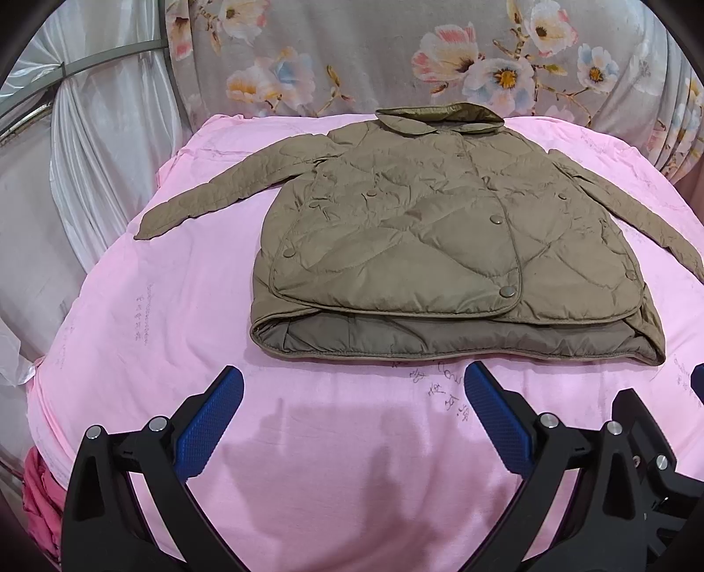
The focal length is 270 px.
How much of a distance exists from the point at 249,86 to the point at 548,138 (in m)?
0.833

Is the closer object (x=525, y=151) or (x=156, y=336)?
(x=156, y=336)

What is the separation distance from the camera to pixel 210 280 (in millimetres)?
267

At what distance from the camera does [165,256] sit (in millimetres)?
309

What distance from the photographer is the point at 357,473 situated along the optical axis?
0.141 meters

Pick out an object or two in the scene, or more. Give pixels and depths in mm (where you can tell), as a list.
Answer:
- pink sheet [176, 317]: 235 mm
- grey floral cloth [396, 57]: 492 mm
- pink-red cloth [38, 493]
- olive quilted jacket [440, 247]: 215 mm

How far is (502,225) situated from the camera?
22.6 centimetres

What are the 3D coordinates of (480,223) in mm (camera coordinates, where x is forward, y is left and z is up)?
(229, -120, 56)

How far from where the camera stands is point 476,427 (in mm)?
149

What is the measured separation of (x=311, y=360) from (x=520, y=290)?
6.62 inches

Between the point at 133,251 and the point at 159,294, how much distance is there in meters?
0.155

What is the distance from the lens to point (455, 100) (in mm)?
574

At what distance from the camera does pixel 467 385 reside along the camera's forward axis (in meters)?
0.103

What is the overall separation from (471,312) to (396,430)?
94 millimetres

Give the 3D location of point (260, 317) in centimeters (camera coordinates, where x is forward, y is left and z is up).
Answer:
(19.3, 6.8, -2.4)

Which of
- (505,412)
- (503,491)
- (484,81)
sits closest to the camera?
(505,412)

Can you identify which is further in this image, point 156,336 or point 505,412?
point 156,336

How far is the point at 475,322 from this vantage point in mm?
171
